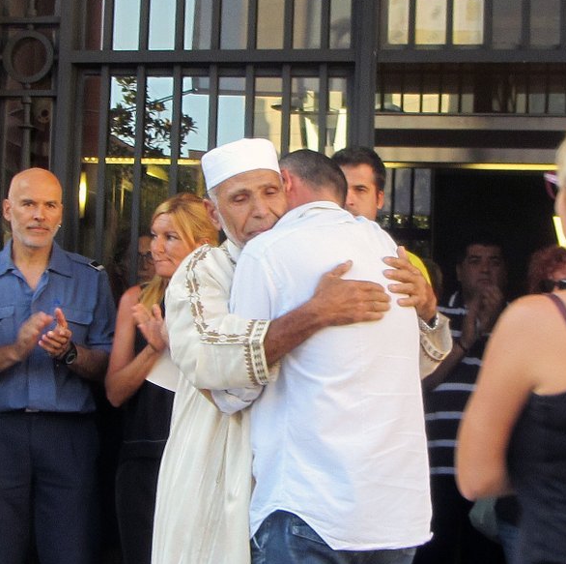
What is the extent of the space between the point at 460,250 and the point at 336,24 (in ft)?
12.0

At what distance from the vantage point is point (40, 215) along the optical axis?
521cm

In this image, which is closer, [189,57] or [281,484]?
[281,484]

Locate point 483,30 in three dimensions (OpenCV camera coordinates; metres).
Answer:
(0.79, -0.98, 5.57)

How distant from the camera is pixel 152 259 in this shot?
525cm

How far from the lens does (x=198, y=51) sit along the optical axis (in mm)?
5712

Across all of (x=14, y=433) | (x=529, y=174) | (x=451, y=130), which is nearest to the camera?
(x=14, y=433)

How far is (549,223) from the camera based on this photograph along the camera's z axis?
881cm

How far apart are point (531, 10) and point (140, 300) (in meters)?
1.90

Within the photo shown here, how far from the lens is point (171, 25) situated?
5.81m

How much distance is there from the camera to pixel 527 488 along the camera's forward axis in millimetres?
2432

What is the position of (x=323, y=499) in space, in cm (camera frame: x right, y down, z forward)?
(9, 51, 334)

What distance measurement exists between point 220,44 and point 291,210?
2.16 metres

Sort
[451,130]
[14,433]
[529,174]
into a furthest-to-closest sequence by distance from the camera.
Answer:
[529,174] > [451,130] > [14,433]

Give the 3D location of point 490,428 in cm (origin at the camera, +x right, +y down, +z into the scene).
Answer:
(35, 25, 242)

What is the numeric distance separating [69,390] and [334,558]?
81.8 inches

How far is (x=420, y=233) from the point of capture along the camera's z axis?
735 centimetres

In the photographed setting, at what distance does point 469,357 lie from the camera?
18.7 ft

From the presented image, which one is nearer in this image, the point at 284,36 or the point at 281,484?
the point at 281,484

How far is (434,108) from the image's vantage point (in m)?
6.43

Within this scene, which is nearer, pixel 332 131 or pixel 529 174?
pixel 332 131

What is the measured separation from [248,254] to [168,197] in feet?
7.08

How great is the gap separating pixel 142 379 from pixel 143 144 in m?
1.15
